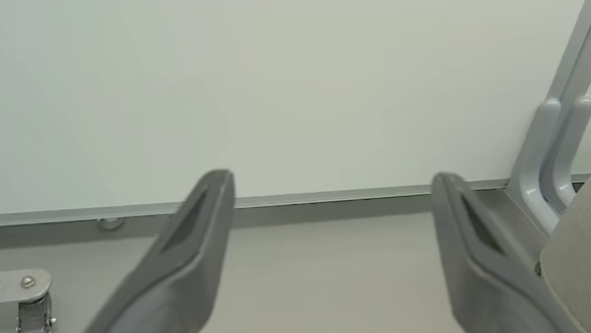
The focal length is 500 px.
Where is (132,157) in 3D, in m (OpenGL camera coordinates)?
(-0.212, 0.012, -0.655)

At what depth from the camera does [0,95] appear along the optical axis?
0.57m

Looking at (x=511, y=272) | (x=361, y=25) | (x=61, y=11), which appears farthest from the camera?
(x=361, y=25)

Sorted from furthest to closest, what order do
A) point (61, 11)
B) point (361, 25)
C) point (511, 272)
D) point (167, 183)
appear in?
point (167, 183) > point (361, 25) > point (61, 11) > point (511, 272)

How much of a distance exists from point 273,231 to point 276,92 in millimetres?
248

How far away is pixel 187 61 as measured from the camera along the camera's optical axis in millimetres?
596

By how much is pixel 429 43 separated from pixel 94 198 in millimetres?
497

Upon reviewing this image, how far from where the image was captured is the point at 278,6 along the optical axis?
582mm

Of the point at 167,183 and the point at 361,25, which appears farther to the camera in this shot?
the point at 167,183

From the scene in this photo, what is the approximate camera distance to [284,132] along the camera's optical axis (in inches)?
26.93

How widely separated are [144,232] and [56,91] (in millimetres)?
268

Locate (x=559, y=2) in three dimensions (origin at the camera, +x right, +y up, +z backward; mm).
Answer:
(367, 228, -661)

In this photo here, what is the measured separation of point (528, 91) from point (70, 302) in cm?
71.9

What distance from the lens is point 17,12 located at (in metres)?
0.52

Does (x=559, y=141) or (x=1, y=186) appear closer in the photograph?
(x=1, y=186)

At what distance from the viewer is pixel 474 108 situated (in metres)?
0.74

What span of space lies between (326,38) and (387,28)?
8.1 cm

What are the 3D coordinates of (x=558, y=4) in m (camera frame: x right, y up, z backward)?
(0.366, 0.226, -0.663)

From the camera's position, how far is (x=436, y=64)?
67.5cm

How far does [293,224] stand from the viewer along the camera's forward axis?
0.81 metres

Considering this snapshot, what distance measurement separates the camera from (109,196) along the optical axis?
26.85 inches

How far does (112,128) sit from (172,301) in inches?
23.23

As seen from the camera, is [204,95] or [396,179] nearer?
[204,95]
